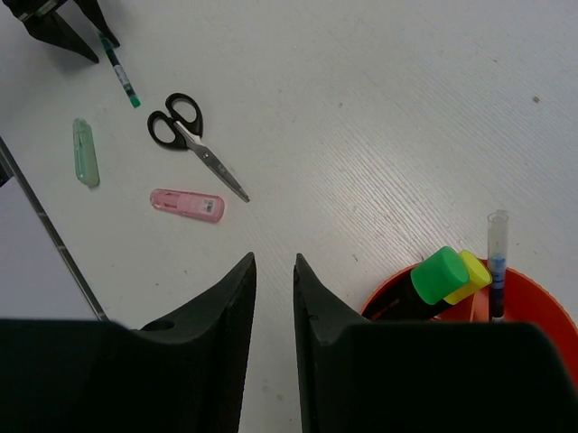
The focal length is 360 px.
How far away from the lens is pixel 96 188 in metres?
0.415

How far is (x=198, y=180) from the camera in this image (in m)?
0.391

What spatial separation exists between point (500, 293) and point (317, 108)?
24.9 cm

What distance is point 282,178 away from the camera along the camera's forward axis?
37.3 centimetres

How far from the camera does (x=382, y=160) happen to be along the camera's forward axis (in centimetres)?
35.6

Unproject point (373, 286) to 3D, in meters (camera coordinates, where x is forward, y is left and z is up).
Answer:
(0.336, -0.080, -0.061)

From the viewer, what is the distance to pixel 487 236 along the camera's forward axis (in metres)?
0.325

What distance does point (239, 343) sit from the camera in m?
0.093

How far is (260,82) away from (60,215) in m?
0.285

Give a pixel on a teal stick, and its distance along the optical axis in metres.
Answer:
(85, 153), 0.406 metres

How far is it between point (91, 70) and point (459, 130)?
0.445 meters

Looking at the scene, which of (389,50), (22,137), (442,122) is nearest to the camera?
(442,122)

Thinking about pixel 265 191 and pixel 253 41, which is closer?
pixel 265 191

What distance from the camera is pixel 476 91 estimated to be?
350 mm

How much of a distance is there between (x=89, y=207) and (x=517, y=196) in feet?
1.490

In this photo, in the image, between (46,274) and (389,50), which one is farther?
(46,274)

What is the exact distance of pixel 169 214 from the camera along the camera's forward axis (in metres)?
0.390

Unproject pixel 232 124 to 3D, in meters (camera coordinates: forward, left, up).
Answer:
(0.395, 0.063, 0.108)

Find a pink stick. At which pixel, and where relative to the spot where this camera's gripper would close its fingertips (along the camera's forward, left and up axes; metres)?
(188,205), offset (0.225, 0.101, 0.034)
